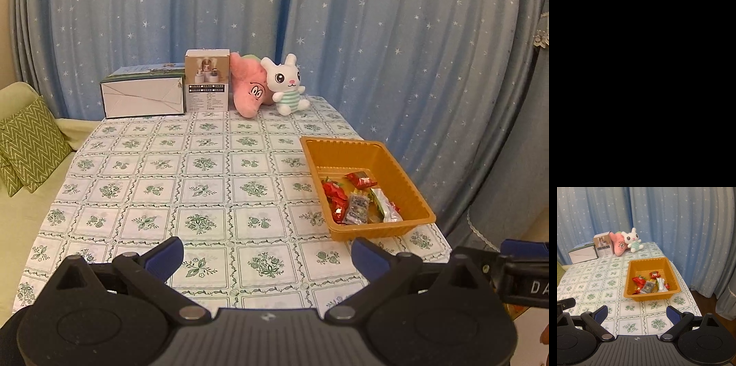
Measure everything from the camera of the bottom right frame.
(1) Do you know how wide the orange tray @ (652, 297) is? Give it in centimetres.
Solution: Somewhere near 21.1 centimetres.
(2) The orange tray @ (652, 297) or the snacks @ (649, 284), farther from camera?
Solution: That's the snacks.
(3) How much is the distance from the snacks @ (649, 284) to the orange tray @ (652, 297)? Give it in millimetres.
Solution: They're about 81 millimetres apart.
